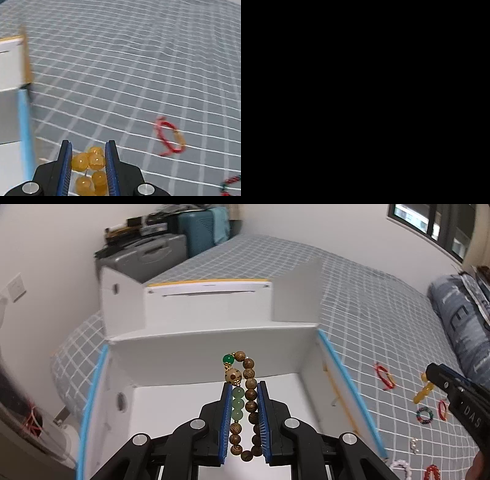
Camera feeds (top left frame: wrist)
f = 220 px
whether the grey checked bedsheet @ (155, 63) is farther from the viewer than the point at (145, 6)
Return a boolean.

false

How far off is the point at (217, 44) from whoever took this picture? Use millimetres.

736

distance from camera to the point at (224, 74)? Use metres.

0.600

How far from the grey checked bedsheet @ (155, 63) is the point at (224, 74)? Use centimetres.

22.1

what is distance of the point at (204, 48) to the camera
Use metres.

0.704

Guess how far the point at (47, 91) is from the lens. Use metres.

0.464

